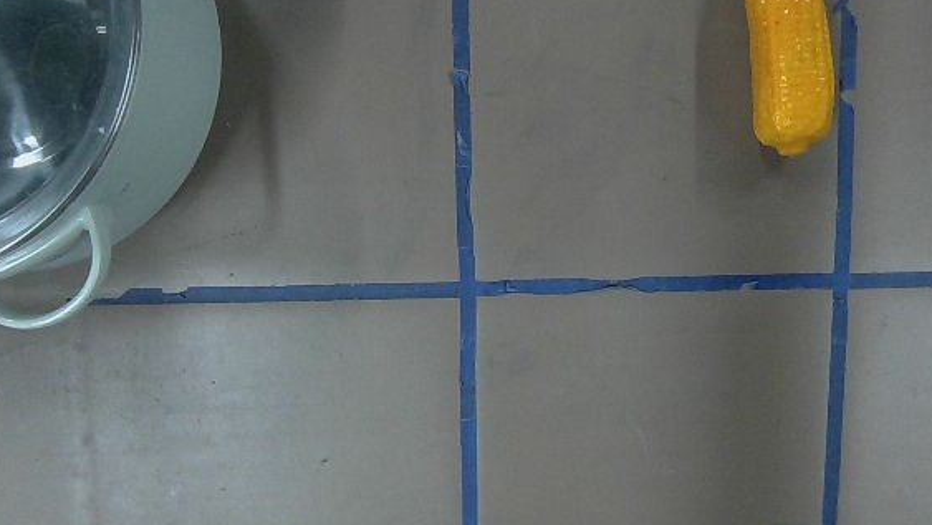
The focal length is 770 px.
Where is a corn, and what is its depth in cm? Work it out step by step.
Location: (792, 65)
Opposite edges: (751, 35), (828, 30)
Size in the image = √((828 − 751)² + (35 − 30)²) = 77 px
Real size ≈ 4.1 cm
Depth = focal length × real size ÷ size in the image = 770 × 4.1 ÷ 77 = 41.0 cm
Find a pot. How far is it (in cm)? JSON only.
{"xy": [78, 33], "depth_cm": 42.0}
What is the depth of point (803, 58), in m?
0.427
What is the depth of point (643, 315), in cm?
48.1
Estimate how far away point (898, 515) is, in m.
0.500
